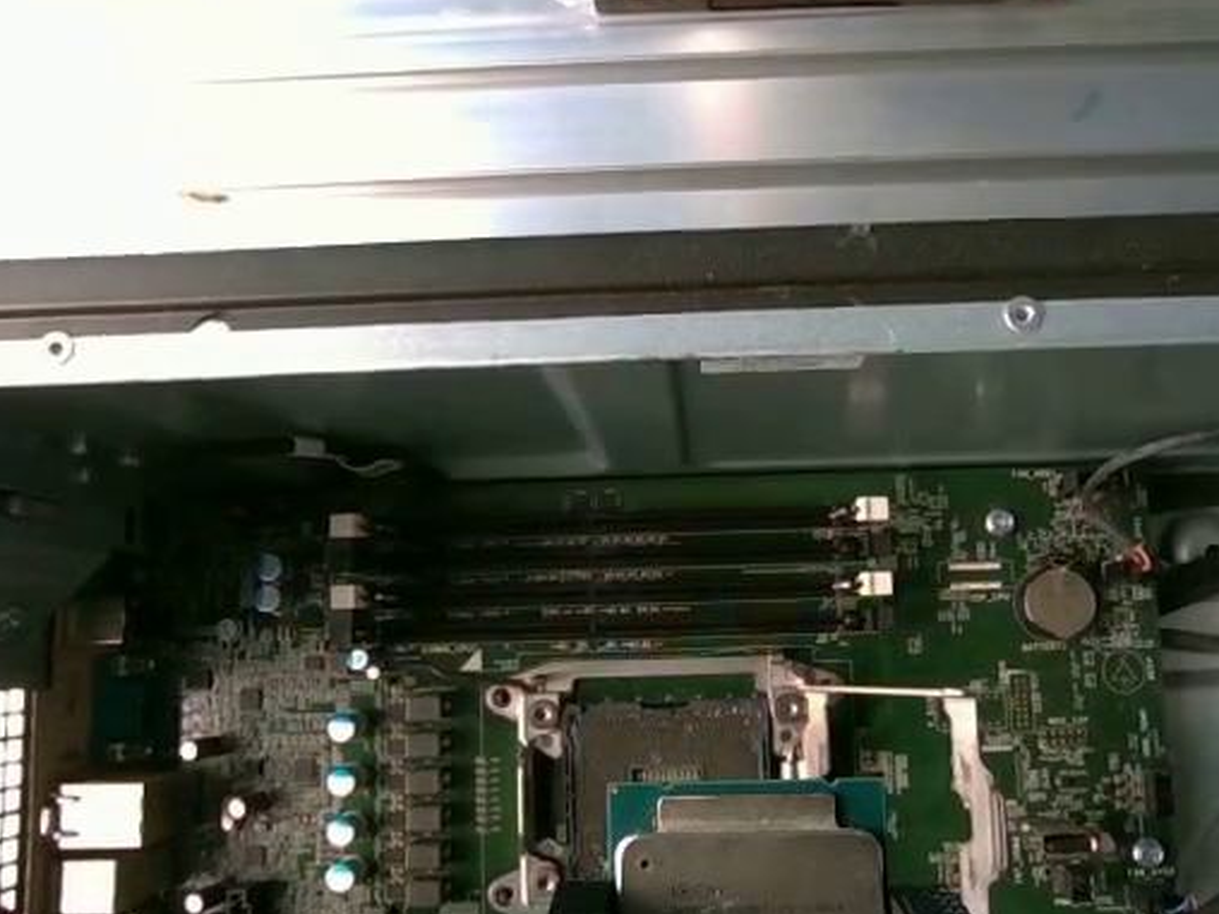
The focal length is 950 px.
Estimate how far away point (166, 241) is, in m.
0.313
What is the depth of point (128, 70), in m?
0.321
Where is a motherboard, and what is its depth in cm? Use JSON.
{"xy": [428, 675], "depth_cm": 27.7}
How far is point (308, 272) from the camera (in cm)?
13.7
